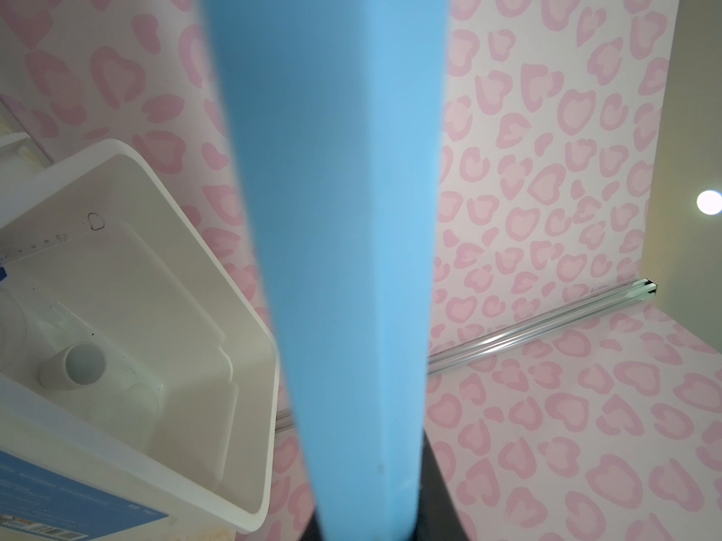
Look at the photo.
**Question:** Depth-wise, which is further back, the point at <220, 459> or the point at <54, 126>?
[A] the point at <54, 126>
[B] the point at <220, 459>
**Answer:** A

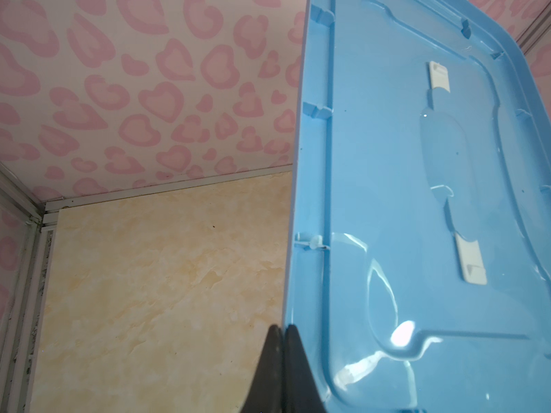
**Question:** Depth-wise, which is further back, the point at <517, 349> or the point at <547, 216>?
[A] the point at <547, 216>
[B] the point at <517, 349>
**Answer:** A

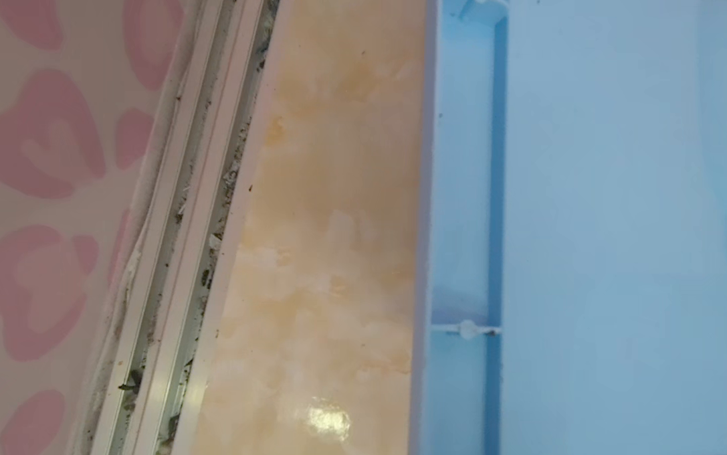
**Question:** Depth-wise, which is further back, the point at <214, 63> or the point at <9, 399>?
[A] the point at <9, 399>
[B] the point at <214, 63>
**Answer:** B

